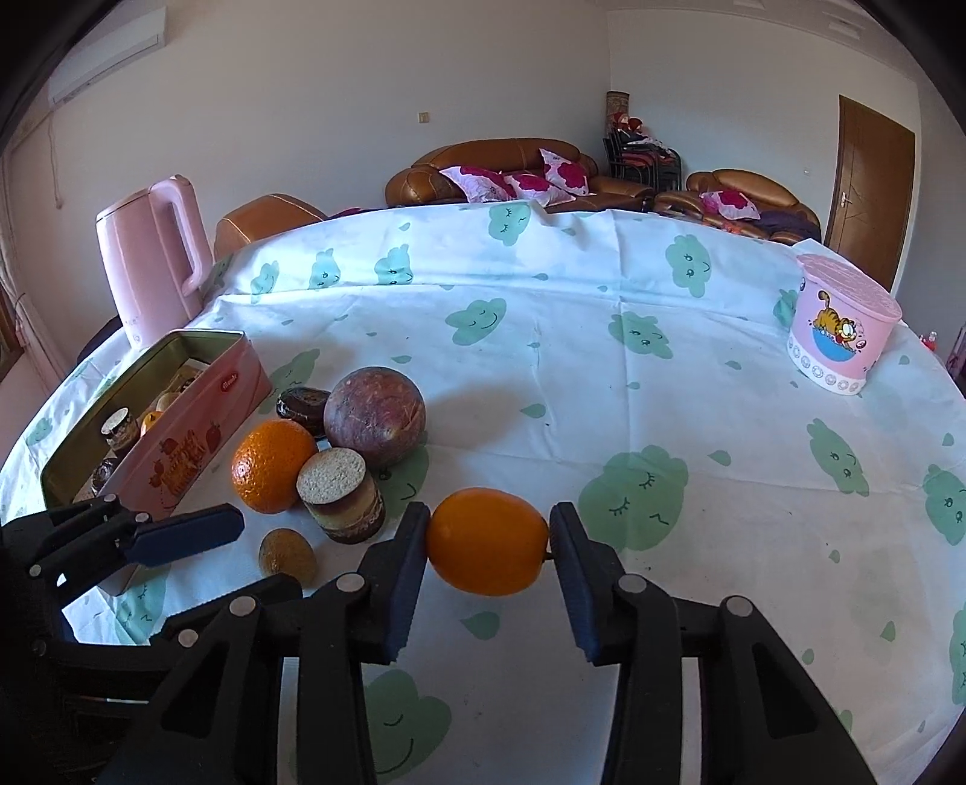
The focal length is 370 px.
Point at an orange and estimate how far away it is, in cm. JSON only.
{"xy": [484, 535], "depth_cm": 10.3}
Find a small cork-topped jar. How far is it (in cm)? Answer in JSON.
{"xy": [337, 489], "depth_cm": 13.7}
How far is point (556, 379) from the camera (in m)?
0.22
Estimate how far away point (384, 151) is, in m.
1.98
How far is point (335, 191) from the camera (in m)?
1.93
